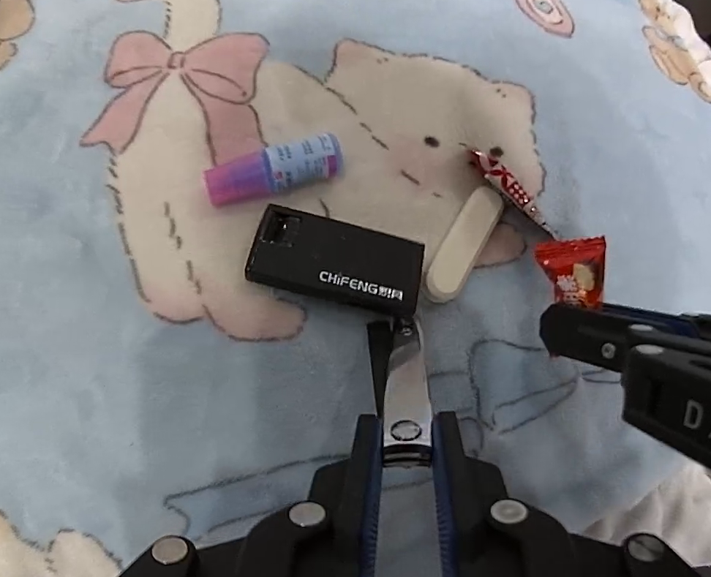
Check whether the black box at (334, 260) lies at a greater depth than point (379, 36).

No

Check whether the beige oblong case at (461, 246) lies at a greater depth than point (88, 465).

Yes

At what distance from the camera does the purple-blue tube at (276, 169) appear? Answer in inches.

6.8 in

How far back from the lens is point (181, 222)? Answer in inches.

6.9 in

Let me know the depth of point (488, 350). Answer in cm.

18.8 cm

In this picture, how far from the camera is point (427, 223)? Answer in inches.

7.8 in

